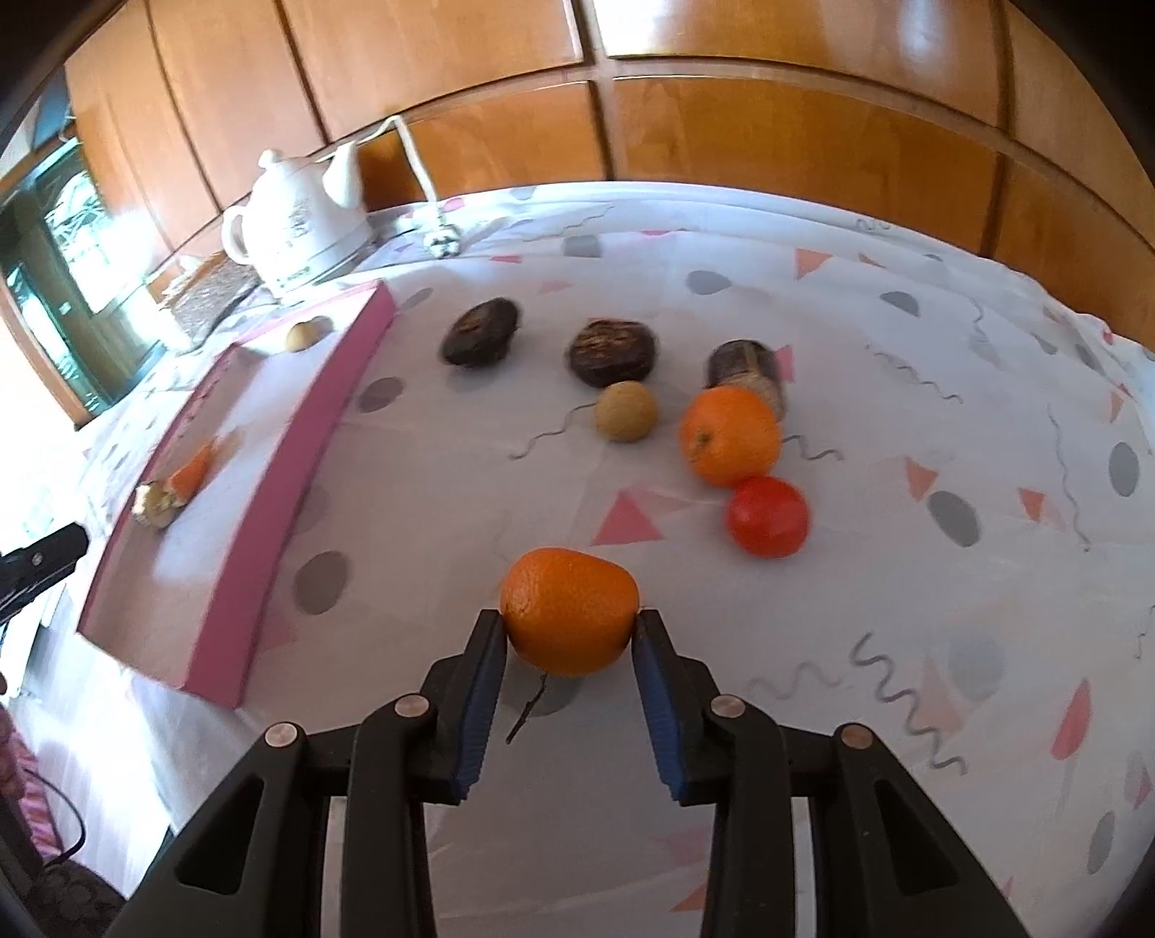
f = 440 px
1. If this were one lens of a stereo pair, which would show the smaller disparity between left and right images: the large orange at column 567, row 604 or the small tan fruit at column 627, row 405?
the small tan fruit
2. To tow the red tomato at column 767, row 516 toward the nearer side edge of the picture, do you pull it right?
yes
3. Suppose the large orange at column 567, row 604 and the red tomato at column 767, row 516 swapped positions. From the camera's view, which side of the red tomato at column 767, row 516 would the large orange at column 567, row 604 sit on, left or right?
right
